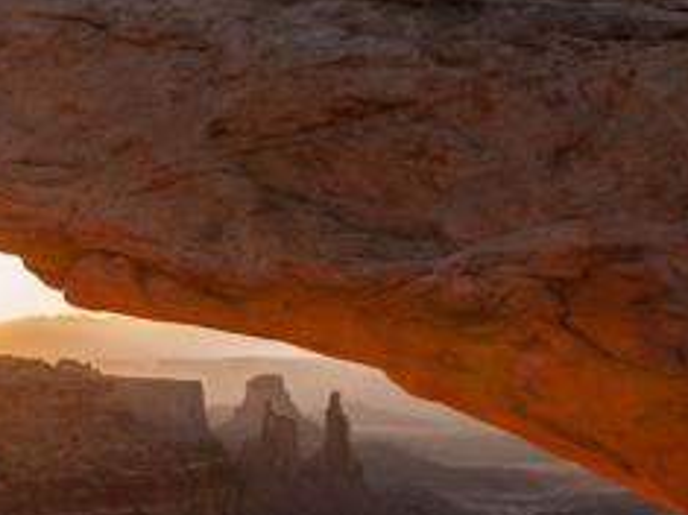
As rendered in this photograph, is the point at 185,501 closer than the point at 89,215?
No

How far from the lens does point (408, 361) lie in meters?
15.8

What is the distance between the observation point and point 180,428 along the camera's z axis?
173ft

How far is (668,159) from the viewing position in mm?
15319

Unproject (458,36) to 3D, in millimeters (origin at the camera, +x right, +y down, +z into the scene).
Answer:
(1714, -3460, 16132)

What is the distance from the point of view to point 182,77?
15811 mm

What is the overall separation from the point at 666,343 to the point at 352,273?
4544mm

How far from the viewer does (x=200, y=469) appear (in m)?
43.9

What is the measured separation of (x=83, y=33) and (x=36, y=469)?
81.2ft

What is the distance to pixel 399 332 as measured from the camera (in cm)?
1541

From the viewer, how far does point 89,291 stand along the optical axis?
1548 centimetres

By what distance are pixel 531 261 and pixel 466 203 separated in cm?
142

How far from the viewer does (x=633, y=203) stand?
1511 cm

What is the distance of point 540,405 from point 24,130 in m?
9.47

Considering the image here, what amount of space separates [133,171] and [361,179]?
3625mm

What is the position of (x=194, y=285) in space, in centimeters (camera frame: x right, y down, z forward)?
(-237, 44, 1523)

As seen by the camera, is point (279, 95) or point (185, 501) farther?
point (185, 501)

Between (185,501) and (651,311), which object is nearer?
(651,311)

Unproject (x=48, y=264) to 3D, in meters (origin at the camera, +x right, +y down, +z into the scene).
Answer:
(-4.96, 0.11, 15.84)

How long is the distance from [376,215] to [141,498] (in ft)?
91.0

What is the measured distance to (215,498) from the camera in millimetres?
44824
